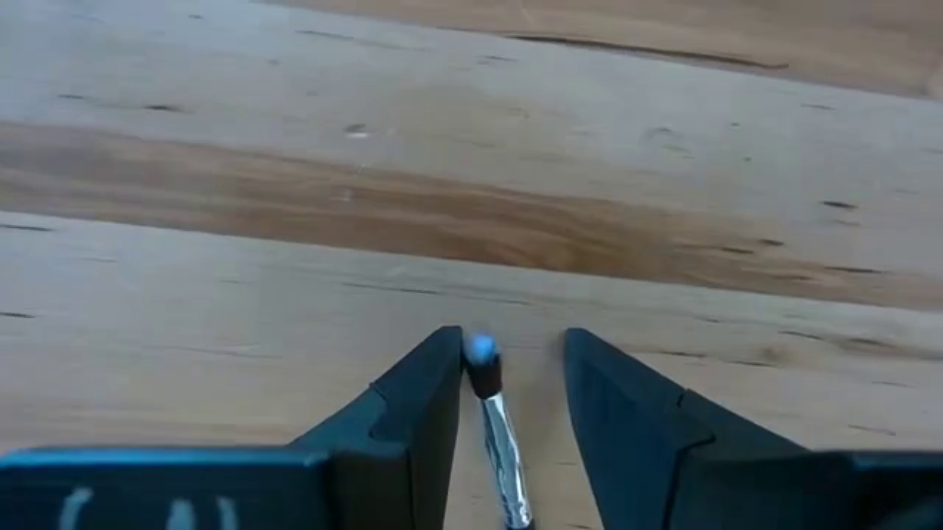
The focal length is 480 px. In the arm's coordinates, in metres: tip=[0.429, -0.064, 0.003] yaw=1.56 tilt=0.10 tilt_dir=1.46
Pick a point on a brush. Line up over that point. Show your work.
Brush: pixel (482, 354)
Spot straight below the gripper: (519, 352)
Gap right in the picture: about -0.009 m
Gap up in the picture: about 0.002 m
Picture right, in the arm's axes = (cos(yaw), sin(yaw)) = (cos(1.56), sin(1.56)) = (0.011, 1.000)
Picture up, in the arm's axes = (-sin(yaw), cos(yaw)) = (-1.000, 0.011)
Move = gap right * picture right + gap up * picture up = -0.009 * (0.011, 1.000) + 0.002 * (-1.000, 0.011) = (-0.002, -0.009) m
Goal = tip + move = (0.429, -0.064) + (-0.002, -0.009) = (0.427, -0.073) m
Distance to move = sqrt((-0.002)^2 + (-0.009)^2) = 0.009 m
Already lined up (within 0.02 m)? 0.009 < 0.02, so yes
